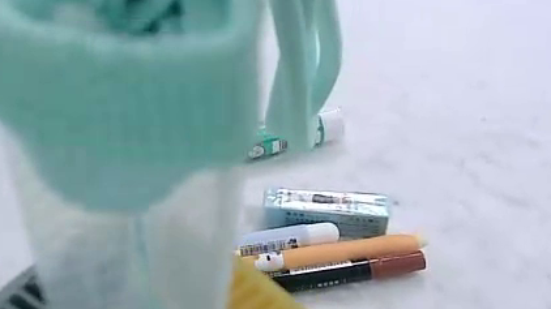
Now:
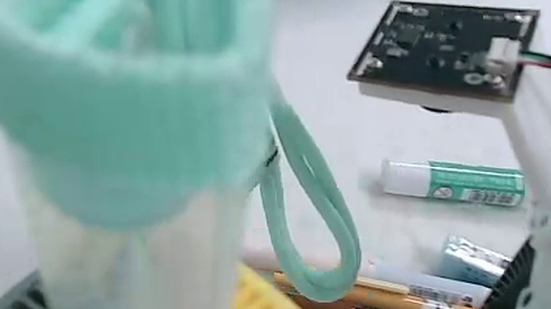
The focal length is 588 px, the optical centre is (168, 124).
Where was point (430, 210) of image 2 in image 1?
[251, 171]
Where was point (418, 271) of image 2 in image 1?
[251, 231]
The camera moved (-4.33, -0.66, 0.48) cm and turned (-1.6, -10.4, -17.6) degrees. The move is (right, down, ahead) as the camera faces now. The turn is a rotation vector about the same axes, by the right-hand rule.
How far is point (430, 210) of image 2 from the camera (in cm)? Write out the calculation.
In image 1: (251, 171)
Lens distortion: small
With the camera's turn undone = (251, 171) rotated by (1.6, 10.4, 17.6) degrees = (345, 197)
Disparity in x = 345 - 430 = -85 px
Pixels from centre = 345 - 168 = 177 px
Depth = (focal length * move right - pixels from centre * move ahead) / disparity = (588 * (-4.33) - 177 * 0.48) / (-85) = (-2546.04 - 84.96) / (-85) = -2631 / (-85) = 31.0 cm
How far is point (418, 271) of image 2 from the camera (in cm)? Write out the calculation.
In image 1: (251, 231)
Lens distortion: small
With the camera's turn undone = (251, 231) rotated by (1.6, 10.4, 17.6) degrees = (326, 255)
Disparity in x = 326 - 418 = -92 px
Pixels from centre = 326 - 168 = 158 px
Depth = (focal length * move right - pixels from centre * move ahead) / disparity = (588 * (-4.33) - 158 * 0.48) / (-92) = (-2546.04 - 75.84) / (-92) = -2621.88 / (-92) = 28.5 cm
